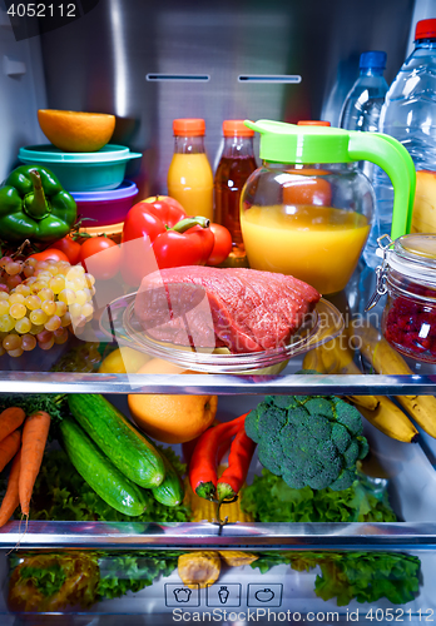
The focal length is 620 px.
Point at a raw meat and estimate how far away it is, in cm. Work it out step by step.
Pixel: (223, 307)
Opposite edges: (135, 306), (312, 309)
Size in the image = √((312 − 135)² + (309 − 306)²) = 177 px
Actual size ≈ 16.2 cm
Distance = focal length × actual size / size in the image = 620 × 16.2 / 177 = 56.7 cm
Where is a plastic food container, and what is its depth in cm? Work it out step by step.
Pixel: (82, 165)
Opposite edges: (19, 158), (124, 170)
Size in the image = √((124 − 19)² + (170 − 158)²) = 106 px
Actual size ≈ 13.1 cm
Distance = focal length × actual size / size in the image = 620 × 13.1 / 106 = 76.6 cm
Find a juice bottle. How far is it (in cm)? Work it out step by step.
Pixel: (233, 183)
Opposite edges: (229, 264), (236, 120)
Size in the image = √((236 − 229)² + (264 − 120)²) = 144 px
Actual size ≈ 19.2 cm
Distance = focal length × actual size / size in the image = 620 × 19.2 / 144 = 82.7 cm
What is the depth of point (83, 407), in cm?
67.1
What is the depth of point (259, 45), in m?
0.82
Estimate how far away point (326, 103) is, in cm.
85.0
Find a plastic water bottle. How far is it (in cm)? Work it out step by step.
Pixel: (366, 99)
Opposite edges: (363, 173), (375, 50)
Size in the image = √((375 − 363)² + (173 − 50)²) = 124 px
Actual size ≈ 16.1 cm
Distance = focal length × actual size / size in the image = 620 × 16.1 / 124 = 80.5 cm
